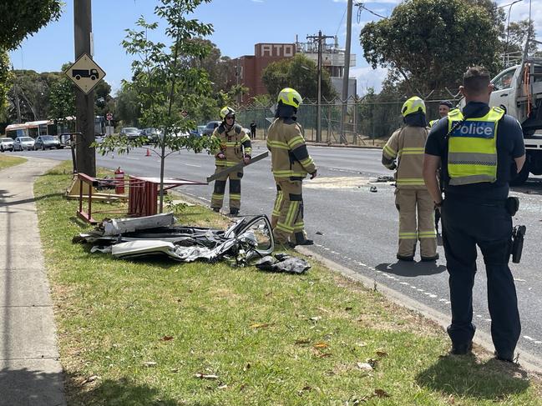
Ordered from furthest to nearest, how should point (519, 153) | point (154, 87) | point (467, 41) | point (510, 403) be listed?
point (467, 41)
point (154, 87)
point (519, 153)
point (510, 403)

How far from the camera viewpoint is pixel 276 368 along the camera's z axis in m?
4.52

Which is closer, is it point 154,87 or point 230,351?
point 230,351

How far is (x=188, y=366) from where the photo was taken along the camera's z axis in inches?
181

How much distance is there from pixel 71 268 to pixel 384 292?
327cm

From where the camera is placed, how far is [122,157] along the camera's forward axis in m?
36.6

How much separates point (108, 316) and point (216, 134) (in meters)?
6.76

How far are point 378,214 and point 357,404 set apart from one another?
8504 millimetres

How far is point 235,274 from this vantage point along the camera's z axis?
727 cm

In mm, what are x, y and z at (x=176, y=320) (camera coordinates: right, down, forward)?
(-746, 931, 5598)

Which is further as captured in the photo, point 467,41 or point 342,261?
point 467,41

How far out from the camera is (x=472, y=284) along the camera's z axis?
499 cm

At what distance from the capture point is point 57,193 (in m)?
15.3

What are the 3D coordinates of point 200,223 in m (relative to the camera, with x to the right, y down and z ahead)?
(-1.09, 0.31, 10.86)

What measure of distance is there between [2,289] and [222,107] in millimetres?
5283

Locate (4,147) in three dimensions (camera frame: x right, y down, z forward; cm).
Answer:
(-2583, -534, 6862)

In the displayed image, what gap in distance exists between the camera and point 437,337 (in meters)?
5.32

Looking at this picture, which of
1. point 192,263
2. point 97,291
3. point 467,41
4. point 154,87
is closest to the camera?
point 97,291

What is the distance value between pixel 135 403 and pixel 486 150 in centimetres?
282

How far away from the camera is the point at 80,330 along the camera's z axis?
17.7 ft

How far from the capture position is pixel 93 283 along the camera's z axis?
682 centimetres

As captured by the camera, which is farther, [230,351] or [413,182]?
[413,182]

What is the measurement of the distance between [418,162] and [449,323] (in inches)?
112
